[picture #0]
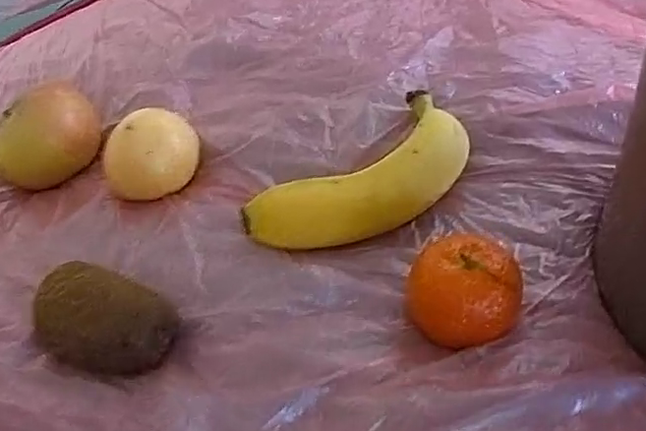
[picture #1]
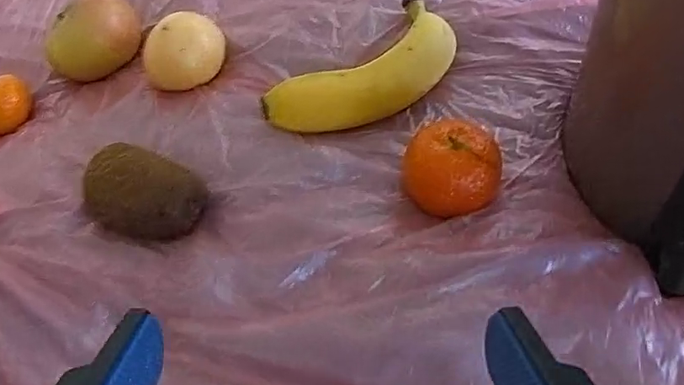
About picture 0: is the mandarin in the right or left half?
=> right
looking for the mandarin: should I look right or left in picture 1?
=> right
